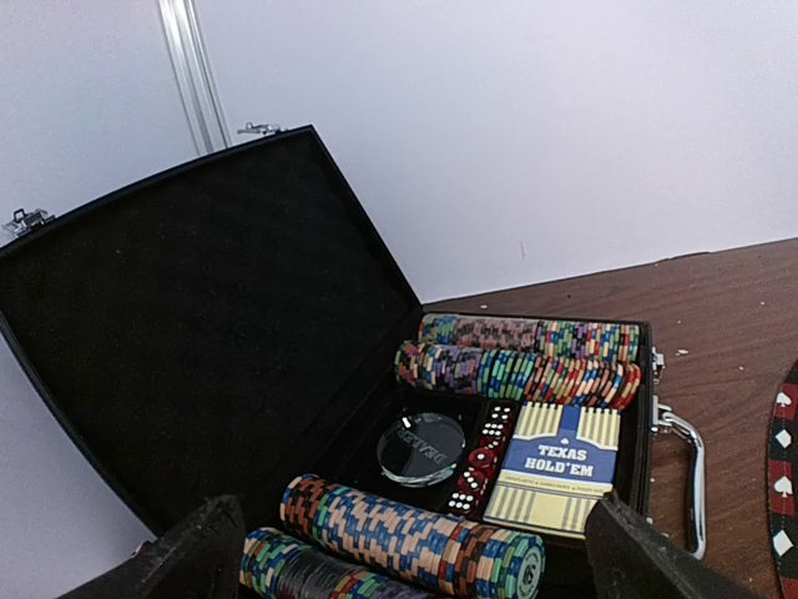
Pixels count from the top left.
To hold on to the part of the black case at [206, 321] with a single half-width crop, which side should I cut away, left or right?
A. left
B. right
B
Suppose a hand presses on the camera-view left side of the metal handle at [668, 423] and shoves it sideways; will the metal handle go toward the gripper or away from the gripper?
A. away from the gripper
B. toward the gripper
A
